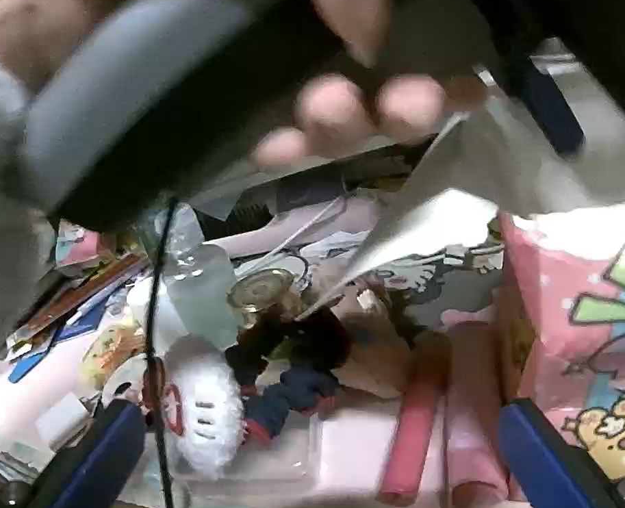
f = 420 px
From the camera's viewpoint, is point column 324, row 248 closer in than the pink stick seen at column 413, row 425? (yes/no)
No.
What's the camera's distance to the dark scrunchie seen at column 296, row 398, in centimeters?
Roughly 18.0 centimeters.
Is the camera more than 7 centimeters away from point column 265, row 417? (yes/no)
Yes.
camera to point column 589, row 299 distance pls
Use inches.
It's roughly 3.3 inches from the lens.
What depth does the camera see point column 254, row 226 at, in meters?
Around 0.399 meters.
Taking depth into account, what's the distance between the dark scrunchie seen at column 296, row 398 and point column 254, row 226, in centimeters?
approx 24.3 centimeters
